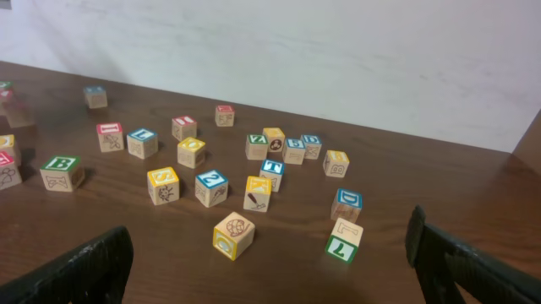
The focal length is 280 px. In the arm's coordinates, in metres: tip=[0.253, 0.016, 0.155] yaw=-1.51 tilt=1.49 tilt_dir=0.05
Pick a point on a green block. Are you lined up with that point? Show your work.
Green block: at (341, 248)
Where the gripper would land if it went straight down: below the picture
Error right in the picture ≈ 0.099 m
Error up in the picture ≈ 0.139 m
Picture right, in the arm's axes = (cos(yaw), sin(yaw)) = (cos(-1.51), sin(-1.51)) = (0.061, -0.998)
Picture up, in the arm's axes = (-sin(yaw), cos(yaw)) = (0.998, 0.061)
Move = error right × picture right + error up × picture up = 0.099 × (0.061, -0.998) + 0.139 × (0.998, 0.061) = (0.145, -0.090) m
Target = tip + move = (0.253, 0.016) + (0.145, -0.090) = (0.398, -0.074) m
Length of the move = √(0.145² + (-0.090)²) = 0.171 m
Lined up (within 0.02 m)? 0.171 ≥ 0.02, so no
